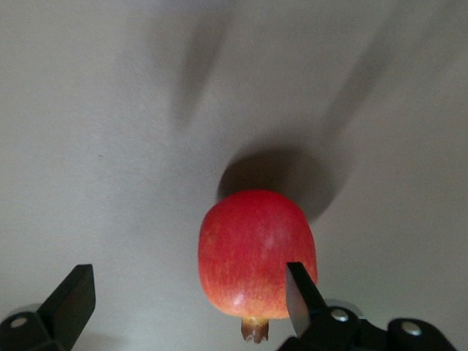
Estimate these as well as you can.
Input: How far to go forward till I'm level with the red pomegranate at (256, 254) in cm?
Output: 0.6 centimeters
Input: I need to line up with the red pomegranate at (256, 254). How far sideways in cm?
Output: 3.4 centimeters right
